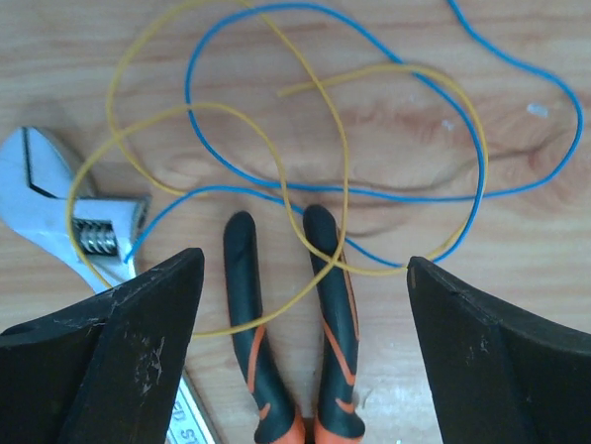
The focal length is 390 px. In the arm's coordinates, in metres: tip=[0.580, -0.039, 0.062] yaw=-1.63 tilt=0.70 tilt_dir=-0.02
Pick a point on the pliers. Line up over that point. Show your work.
Pliers: pixel (340, 426)
Going straight down, the gripper lands at: (304, 249)
Gap right in the image ≈ 0.018 m
Gap up in the image ≈ -0.092 m
Image right, in the arm's axes = (cos(yaw), sin(yaw)) = (cos(-1.63), sin(-1.63)) = (-0.059, -0.998)
Image up, in the arm's axes = (-sin(yaw), cos(yaw)) = (0.998, -0.059)
Move = gap right × image right + gap up × image up = 0.018 × (-0.059, -0.998) + (-0.092) × (0.998, -0.059) = (-0.093, -0.013) m
Goal = tip + move = (0.580, -0.039) + (-0.093, -0.013) = (0.487, -0.052) m
Distance to move = √((-0.093)² + (-0.013)²) = 0.094 m
Lined up to begin with (within 0.02 m)? 0.094 ≥ 0.02, so no
